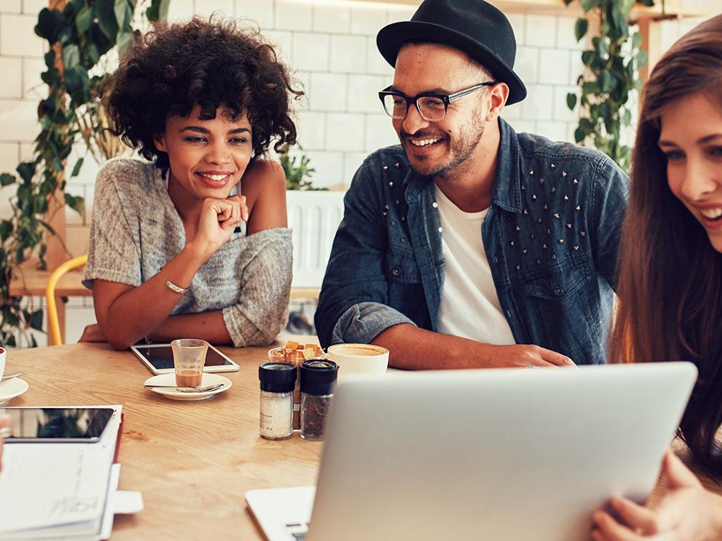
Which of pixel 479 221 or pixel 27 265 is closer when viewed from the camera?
pixel 479 221

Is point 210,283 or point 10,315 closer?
point 210,283

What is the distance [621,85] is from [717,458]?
246 centimetres

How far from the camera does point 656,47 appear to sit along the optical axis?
369 centimetres

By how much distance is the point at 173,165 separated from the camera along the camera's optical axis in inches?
83.7

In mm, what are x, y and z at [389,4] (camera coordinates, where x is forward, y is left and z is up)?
(3576, -112, 1025)

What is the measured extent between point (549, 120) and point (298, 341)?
7.00 ft

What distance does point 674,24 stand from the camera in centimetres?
395

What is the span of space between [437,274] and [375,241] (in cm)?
16

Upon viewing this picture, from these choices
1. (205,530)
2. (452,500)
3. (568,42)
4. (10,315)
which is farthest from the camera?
(568,42)

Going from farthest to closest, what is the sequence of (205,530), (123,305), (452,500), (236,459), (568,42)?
(568,42) → (123,305) → (236,459) → (205,530) → (452,500)

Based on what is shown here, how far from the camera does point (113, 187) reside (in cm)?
212

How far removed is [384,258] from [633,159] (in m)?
0.82

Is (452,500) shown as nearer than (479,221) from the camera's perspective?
Yes

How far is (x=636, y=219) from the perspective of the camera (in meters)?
1.40

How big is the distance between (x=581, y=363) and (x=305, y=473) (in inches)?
40.6

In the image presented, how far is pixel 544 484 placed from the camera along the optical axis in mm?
856

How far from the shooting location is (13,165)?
11.2 ft

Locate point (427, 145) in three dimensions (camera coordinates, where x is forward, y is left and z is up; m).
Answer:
(2.04, -0.15, 0.27)

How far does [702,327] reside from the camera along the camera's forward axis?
4.36 ft

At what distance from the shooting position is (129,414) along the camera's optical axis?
143cm

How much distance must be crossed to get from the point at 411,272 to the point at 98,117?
5.13 feet

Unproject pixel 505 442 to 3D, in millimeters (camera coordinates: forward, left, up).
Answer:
(817, -128, -152)
